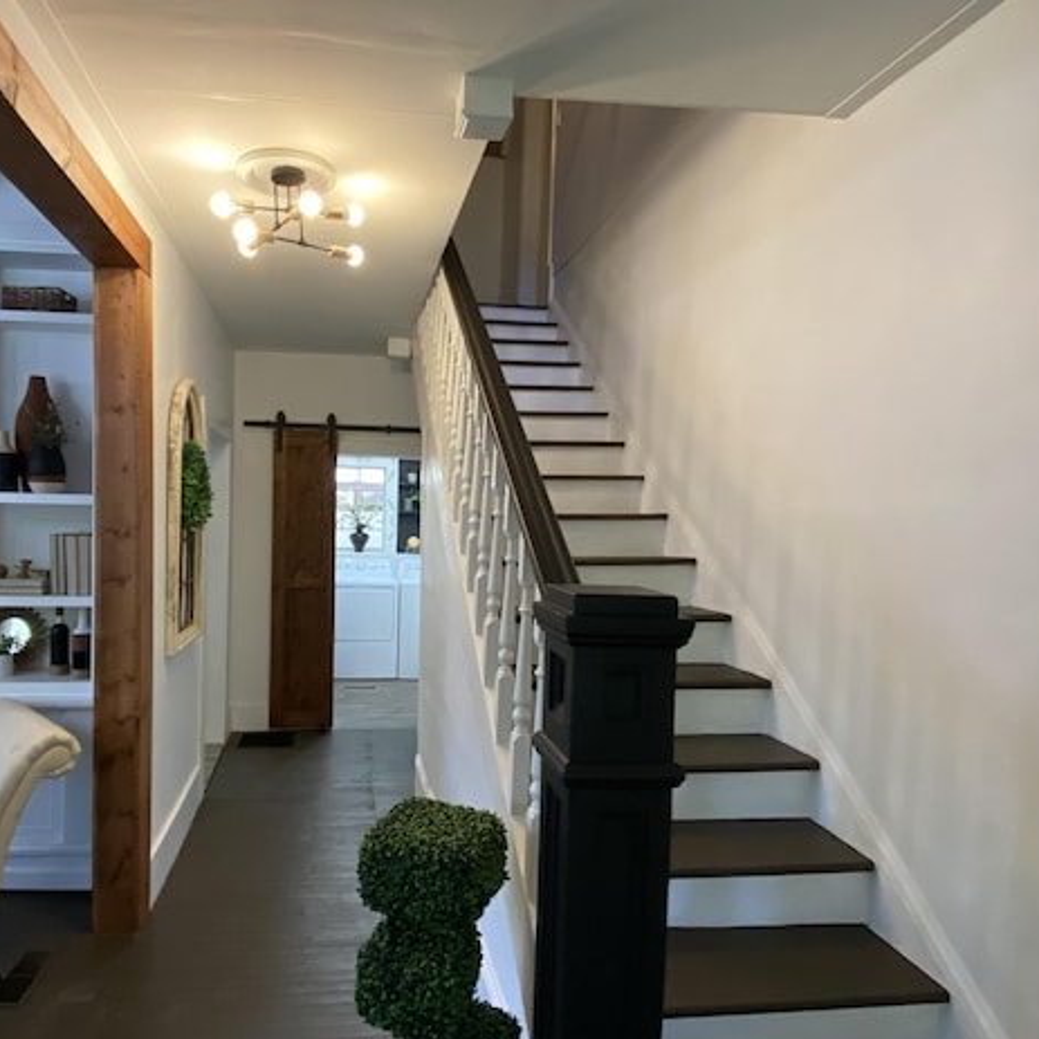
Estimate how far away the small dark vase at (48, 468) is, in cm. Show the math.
Endpoints: (47, 444), (46, 493)
Actual size ≈ 18.4 cm
Size in the image = √((47 - 46)² + (493 - 444)²) = 49 px
Focal length ≈ 780 px
Depth = focal length · actual size / size in the image = 780 · 18.4 / 49 = 292.9 cm
